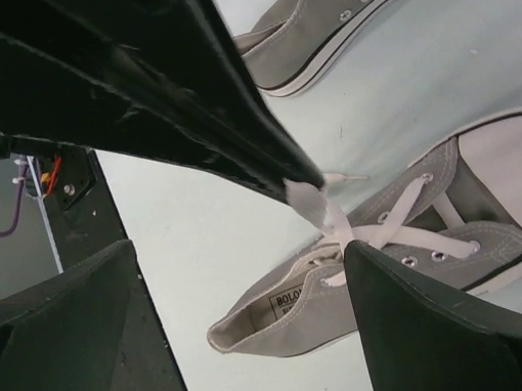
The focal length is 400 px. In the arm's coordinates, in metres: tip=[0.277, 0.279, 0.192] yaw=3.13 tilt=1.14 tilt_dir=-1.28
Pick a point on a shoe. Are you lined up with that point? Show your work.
Shoe: at (473, 215)
Going straight down, the gripper lands at: (338, 253)
Gap right in the image ~ 0.069 m
Gap up in the image ~ 0.020 m
Image right, in the arm's axes = (cos(yaw), sin(yaw)) = (cos(3.13), sin(3.13)) = (-1.000, 0.012)
Image up, in the arm's axes = (-sin(yaw), cos(yaw)) = (-0.012, -1.000)
Move = gap right * image right + gap up * image up = 0.069 * (-1.000, 0.012) + 0.020 * (-0.012, -1.000) = (-0.069, -0.019) m
New position = tip + move = (0.277, 0.279) + (-0.069, -0.019) = (0.208, 0.260) m
Distance to move = sqrt((-0.069)**2 + (-0.019)**2) = 0.072 m
Lined up (within 0.02 m)? 0.072 >= 0.02, so no
